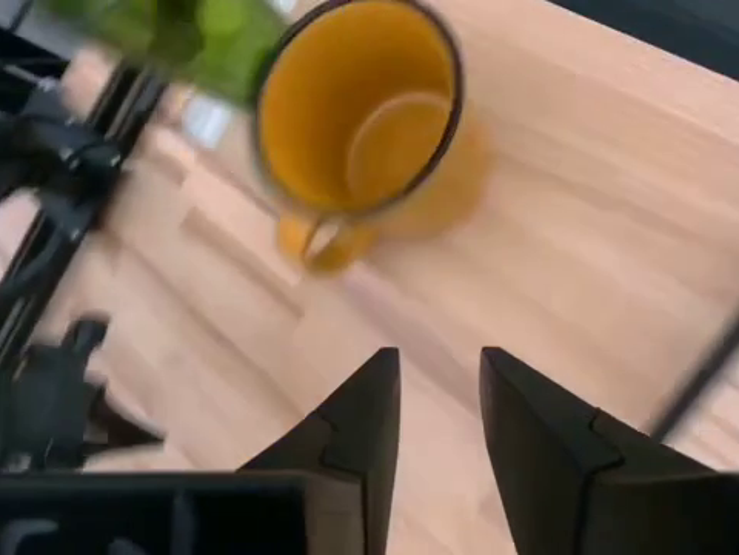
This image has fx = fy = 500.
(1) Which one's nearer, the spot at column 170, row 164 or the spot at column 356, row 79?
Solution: the spot at column 356, row 79
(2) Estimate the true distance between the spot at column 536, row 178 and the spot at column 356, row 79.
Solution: 12.2 cm
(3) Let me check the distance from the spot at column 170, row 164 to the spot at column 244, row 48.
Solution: 40.2 cm
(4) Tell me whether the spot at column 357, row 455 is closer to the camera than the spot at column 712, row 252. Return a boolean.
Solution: true
